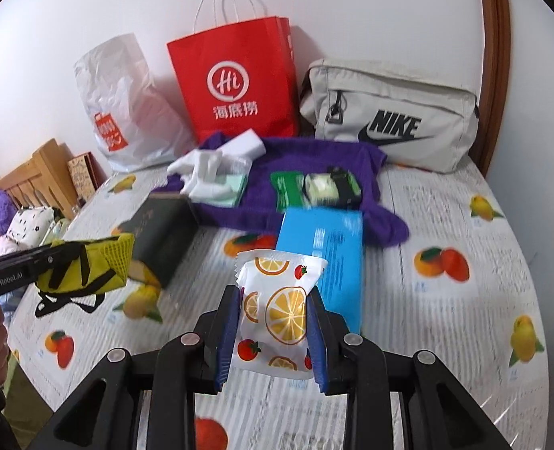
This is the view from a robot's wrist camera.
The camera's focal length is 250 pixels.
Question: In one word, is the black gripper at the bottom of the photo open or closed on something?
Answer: Closed

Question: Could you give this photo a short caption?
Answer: Robot gripper over a fruit-patterned tabletop

Question: How much farther from the viewer is pixel column 242, row 98 than pixel column 260, row 355?
Answer: Something like 32.9 centimeters.

Question: Tell me which of the green packet @ column 286, row 189 and pixel column 182, row 317 sits nearer to the lens.
Answer: Pixel column 182, row 317 is nearer the lens.

Question: What's the length of the vector from pixel column 91, row 335 to the green packet @ column 286, row 189?
Answer: That's roughly 36.2 centimeters.

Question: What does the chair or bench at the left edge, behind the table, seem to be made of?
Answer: It seems to be made of wood.

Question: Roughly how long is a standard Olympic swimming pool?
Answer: A standard Olympic swimming pool is 50 metres long.

